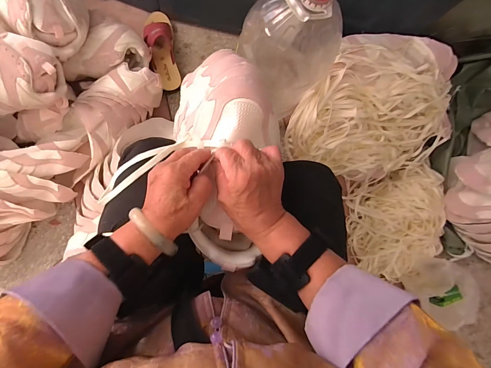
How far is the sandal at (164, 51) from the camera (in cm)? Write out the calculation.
Edge pixels: (154, 11), (168, 91)
Real size: about 22.1 cm
Size in the image = sqrt((168 - 154)^2 + (91 - 11)^2) = 81 px
Focal length: about 290 px
Depth = focal length * real size / size in the image = 290 * 22.1 / 81 = 79.1 cm
